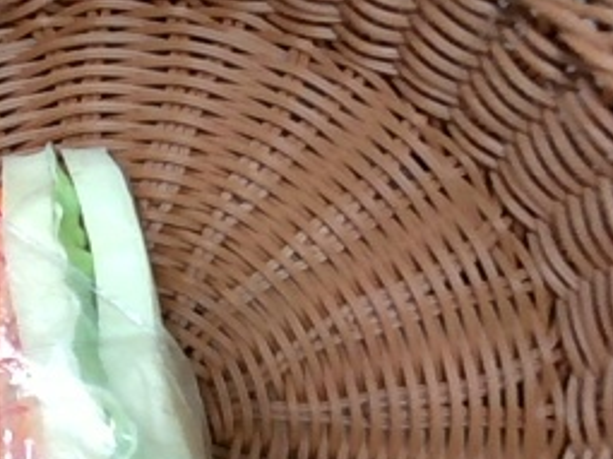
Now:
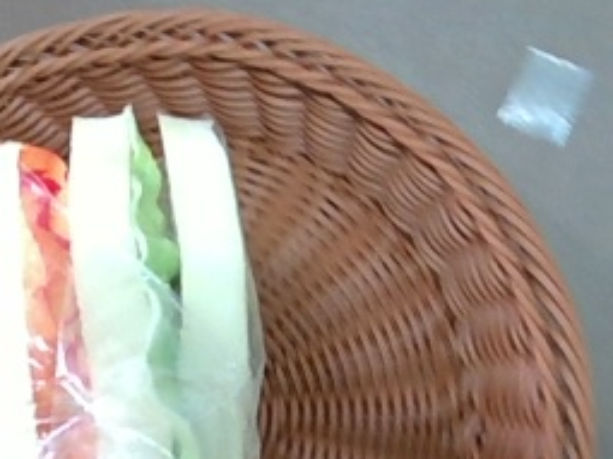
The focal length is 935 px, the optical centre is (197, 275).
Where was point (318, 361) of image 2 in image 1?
[350, 393]
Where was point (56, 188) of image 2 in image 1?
moved
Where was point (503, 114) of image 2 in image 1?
out of view
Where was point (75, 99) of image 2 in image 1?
out of view
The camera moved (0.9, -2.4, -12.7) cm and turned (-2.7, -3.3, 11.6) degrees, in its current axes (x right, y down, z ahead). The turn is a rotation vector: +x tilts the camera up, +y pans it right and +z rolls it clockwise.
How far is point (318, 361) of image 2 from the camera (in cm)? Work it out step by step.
In image 1: (350, 393)
Lens distortion: small
Without the rotation = (350, 393) rotated by (2.7, 3.3, -11.6) degrees = (421, 311)
Disparity in x = 421 - 318 = 103 px
Pixels from centre = 421 - 197 = 224 px
Depth = (focal length · move right - pixels from centre · move ahead) / disparity = (935 · 0.9 - 224 · (-12.7)) / 103 = (841.5 - (-2844.8)) / 103 = 3686.3 / 103 = 35.8 cm
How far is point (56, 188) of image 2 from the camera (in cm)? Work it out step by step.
In image 1: it moved, so can't triangulate
Depth by eye ≈ 14.7 cm
